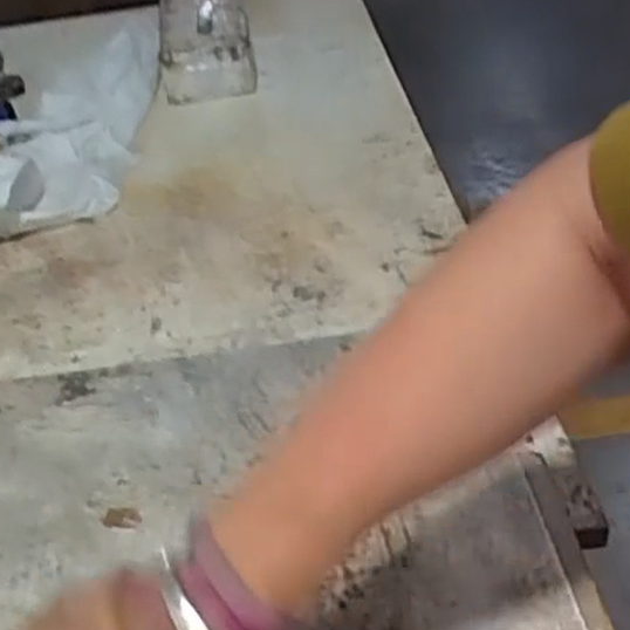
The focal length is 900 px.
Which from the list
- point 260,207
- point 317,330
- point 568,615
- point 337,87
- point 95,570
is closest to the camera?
point 568,615

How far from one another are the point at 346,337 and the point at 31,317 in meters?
0.275

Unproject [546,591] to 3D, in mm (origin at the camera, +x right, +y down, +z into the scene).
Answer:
(119, 143, 466)

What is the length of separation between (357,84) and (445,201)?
26.7 cm

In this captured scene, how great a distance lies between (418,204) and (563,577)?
0.410 metres

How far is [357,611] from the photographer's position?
46.6 centimetres

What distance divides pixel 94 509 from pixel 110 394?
105 millimetres

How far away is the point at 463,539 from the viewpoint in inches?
19.63

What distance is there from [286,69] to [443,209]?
38.0cm

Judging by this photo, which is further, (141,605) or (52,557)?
(52,557)

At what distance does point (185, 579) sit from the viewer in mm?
336

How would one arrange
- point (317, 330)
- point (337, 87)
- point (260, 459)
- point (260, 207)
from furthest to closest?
point (337, 87)
point (260, 207)
point (317, 330)
point (260, 459)

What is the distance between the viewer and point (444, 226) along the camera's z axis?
778 mm

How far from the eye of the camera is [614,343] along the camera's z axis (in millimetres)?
336

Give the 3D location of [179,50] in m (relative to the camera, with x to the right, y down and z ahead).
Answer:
(-0.154, -0.300, 1.038)

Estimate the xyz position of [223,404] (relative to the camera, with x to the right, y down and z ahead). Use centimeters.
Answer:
(-6.2, 6.0, 60.4)

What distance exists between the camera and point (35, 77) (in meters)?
1.293

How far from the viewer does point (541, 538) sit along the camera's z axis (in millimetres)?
498

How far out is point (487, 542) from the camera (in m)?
0.496

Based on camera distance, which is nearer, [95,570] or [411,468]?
[411,468]

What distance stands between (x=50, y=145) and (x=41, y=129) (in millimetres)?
59

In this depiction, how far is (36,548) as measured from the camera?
52.0cm

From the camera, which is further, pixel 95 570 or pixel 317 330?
pixel 317 330
